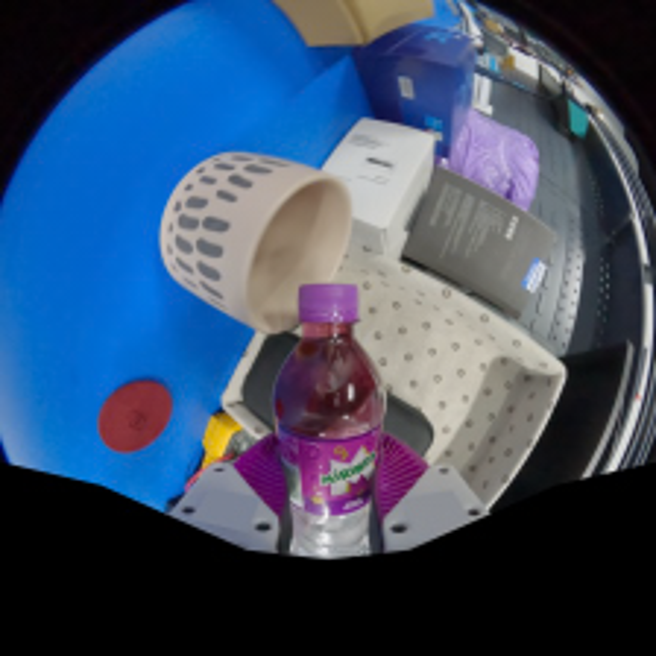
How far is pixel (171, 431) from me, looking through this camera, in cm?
It's 22.1 cm away.
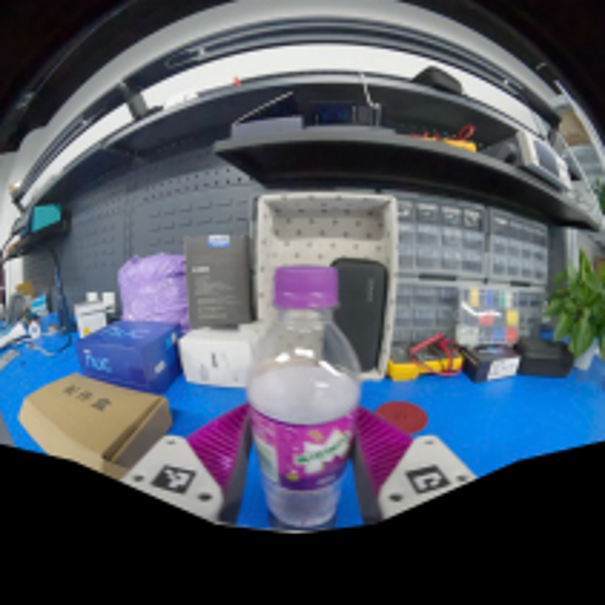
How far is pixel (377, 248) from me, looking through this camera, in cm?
It's 48.7 cm away.
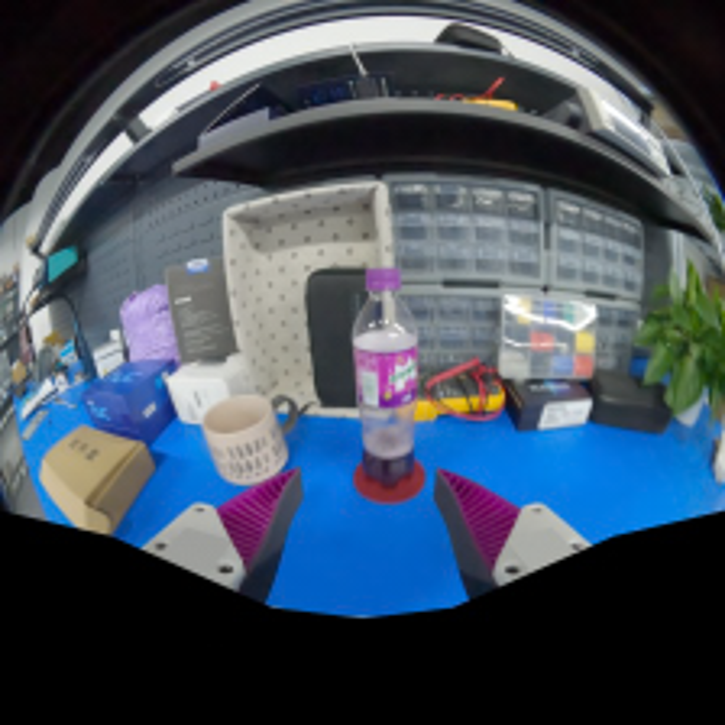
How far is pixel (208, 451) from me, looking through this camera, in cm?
It's 37.5 cm away.
